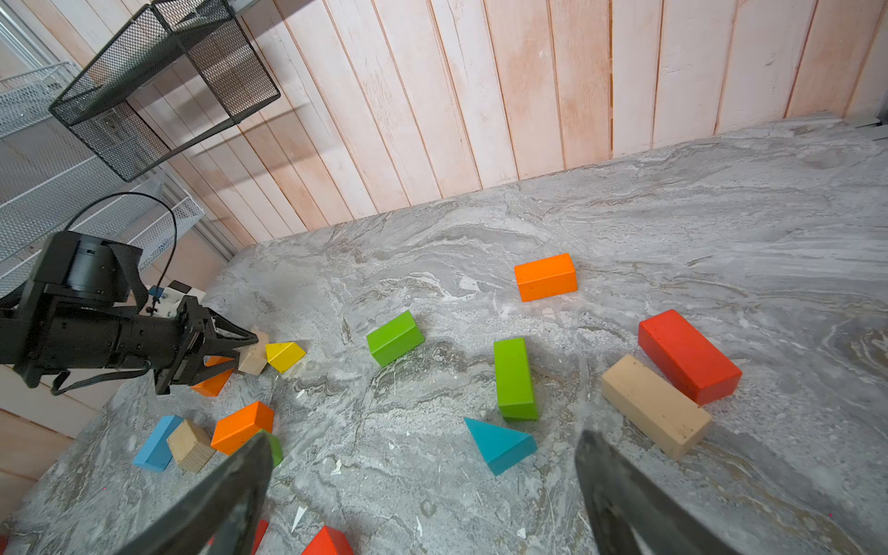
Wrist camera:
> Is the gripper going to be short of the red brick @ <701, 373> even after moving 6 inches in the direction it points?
No
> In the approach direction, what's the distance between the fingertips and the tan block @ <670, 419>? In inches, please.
3.3 inches
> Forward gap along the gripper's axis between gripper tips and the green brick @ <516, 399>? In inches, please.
4.9 inches
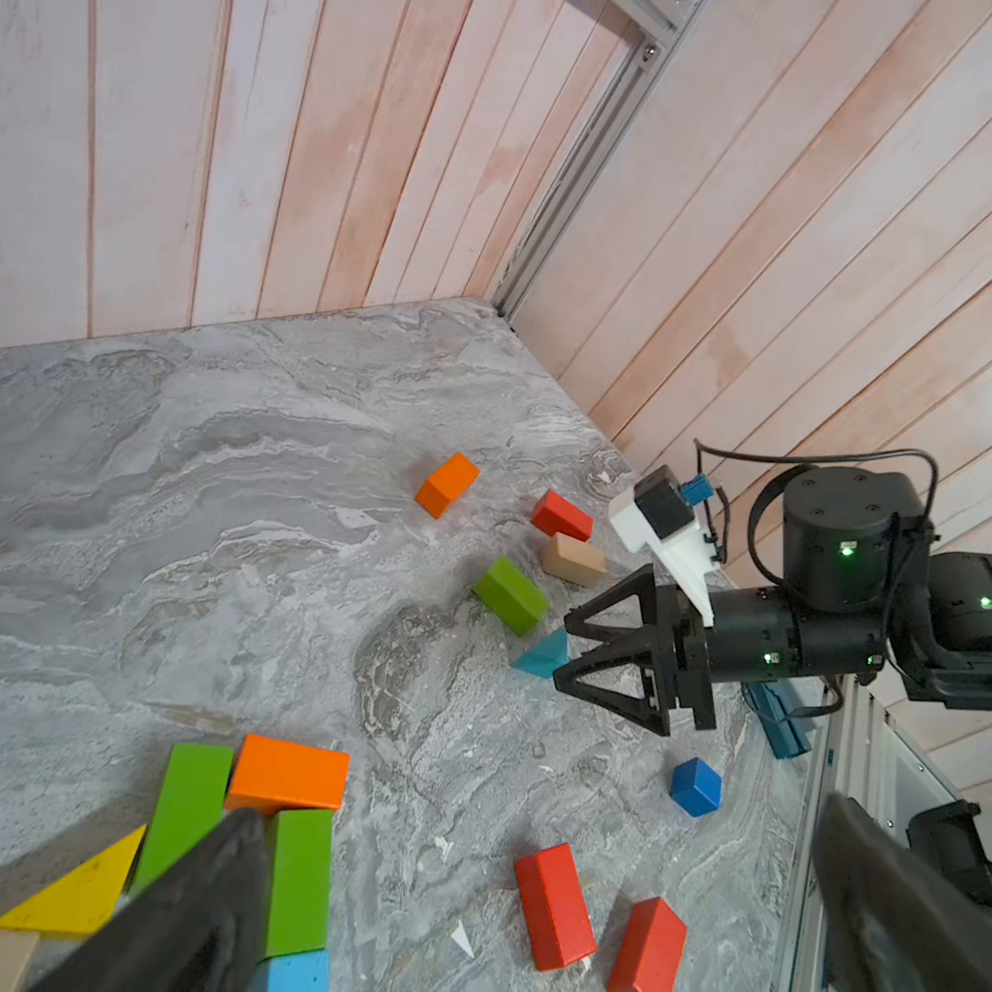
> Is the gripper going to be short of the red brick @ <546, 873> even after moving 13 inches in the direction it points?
No
